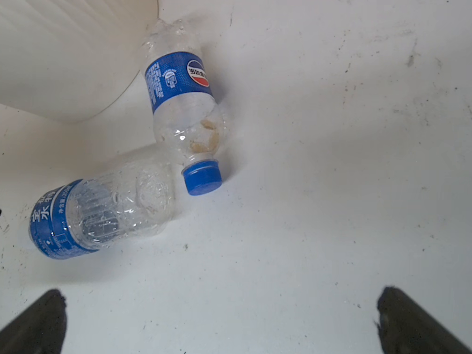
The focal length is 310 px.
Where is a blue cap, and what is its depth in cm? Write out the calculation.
Position in the image: (200, 174)
Edge pixels: (185, 183), (220, 172)
Apparent span = sqrt((220 - 185)^2 + (183 - 172)^2) = 37 px
Actual span ≈ 2.9 cm
Distance from the camera = focal length * actual span / apparent span = 310 * 2.9 / 37 = 24.3 cm
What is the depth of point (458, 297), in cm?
19.2
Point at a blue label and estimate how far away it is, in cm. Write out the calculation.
Position in the image: (176, 74)
Edge pixels: (147, 87), (204, 70)
Apparent span = sqrt((204 - 147)^2 + (87 - 70)^2) = 59 px
Actual span ≈ 5.2 cm
Distance from the camera = focal length * actual span / apparent span = 310 * 5.2 / 59 = 27.3 cm
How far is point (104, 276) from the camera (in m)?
0.309
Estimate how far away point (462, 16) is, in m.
0.239
